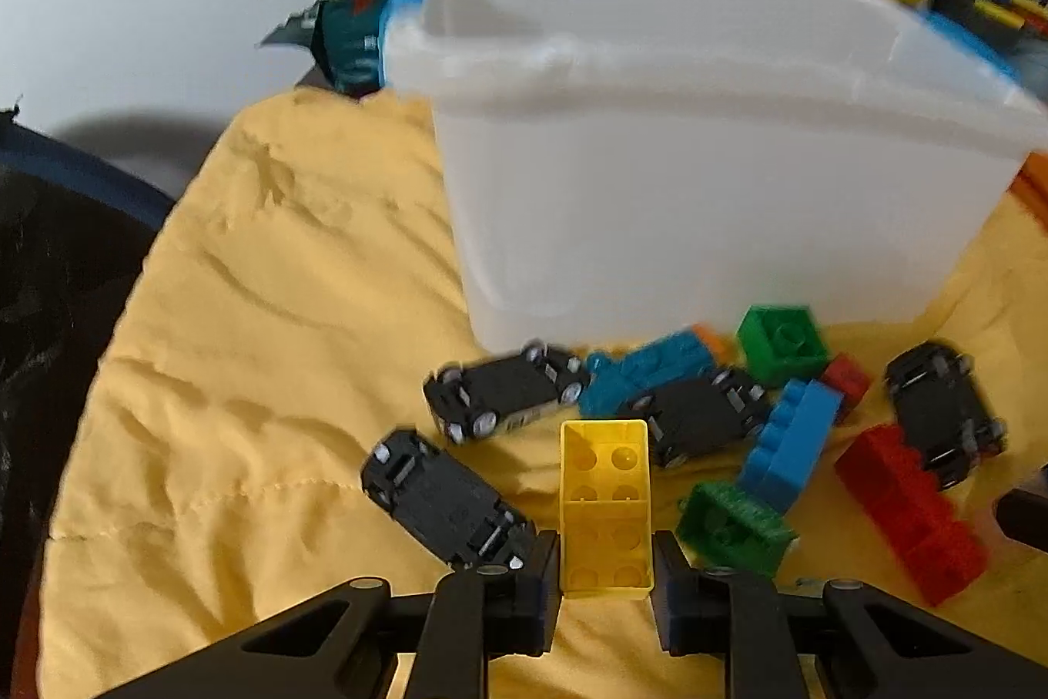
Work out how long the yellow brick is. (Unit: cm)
4.8

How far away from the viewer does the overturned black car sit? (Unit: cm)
18.6

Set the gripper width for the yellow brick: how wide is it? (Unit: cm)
2.4

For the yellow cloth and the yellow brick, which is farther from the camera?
yellow cloth

